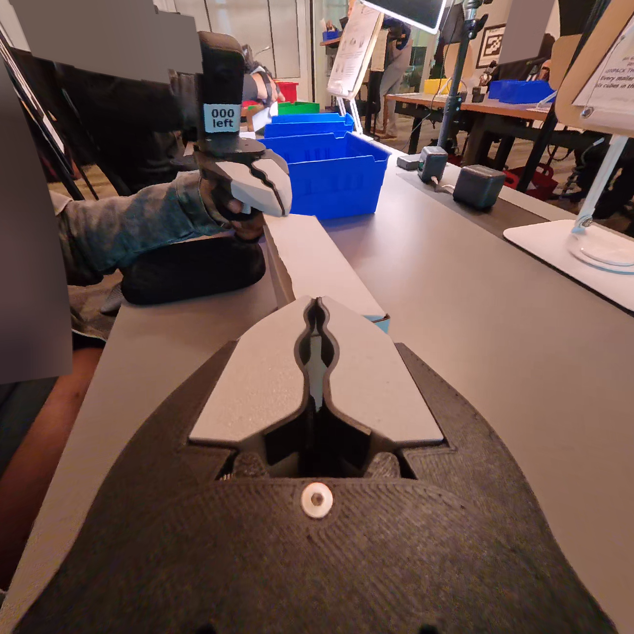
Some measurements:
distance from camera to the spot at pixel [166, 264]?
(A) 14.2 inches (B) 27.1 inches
A

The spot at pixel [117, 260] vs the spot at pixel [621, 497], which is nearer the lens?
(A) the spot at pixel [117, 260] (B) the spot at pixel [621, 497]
B

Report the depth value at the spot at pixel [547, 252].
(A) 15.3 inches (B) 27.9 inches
A

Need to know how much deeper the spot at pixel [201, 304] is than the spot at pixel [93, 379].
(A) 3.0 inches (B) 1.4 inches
A

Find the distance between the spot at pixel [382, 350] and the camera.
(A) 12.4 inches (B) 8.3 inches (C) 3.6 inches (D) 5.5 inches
C

